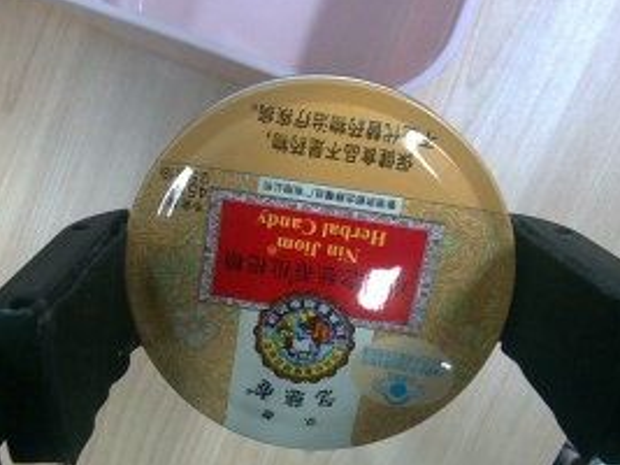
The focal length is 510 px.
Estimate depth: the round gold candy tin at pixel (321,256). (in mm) 86 mm
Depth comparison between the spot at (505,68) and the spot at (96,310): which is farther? the spot at (505,68)
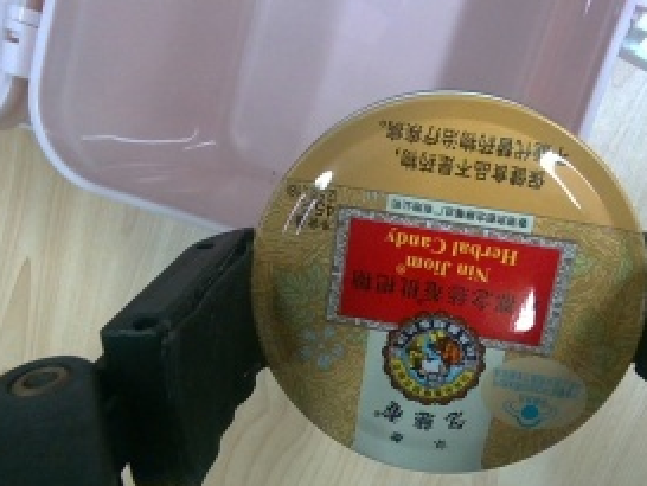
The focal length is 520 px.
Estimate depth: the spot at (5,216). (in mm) 324 mm
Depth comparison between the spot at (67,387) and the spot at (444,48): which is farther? the spot at (444,48)
